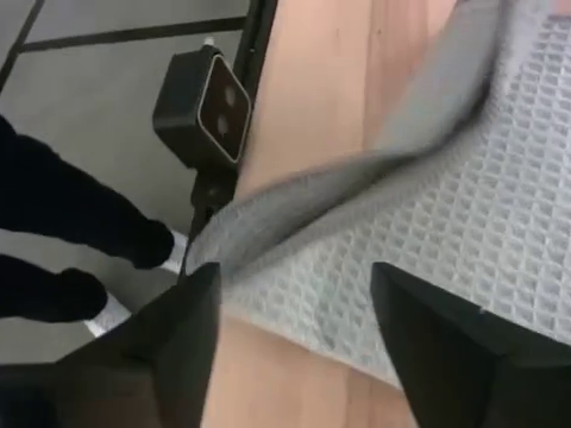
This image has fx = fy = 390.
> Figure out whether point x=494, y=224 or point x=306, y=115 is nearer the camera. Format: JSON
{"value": "point x=494, y=224"}
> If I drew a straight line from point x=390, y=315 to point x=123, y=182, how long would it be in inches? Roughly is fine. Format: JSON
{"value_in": 54}
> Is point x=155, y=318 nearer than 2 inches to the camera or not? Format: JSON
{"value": false}
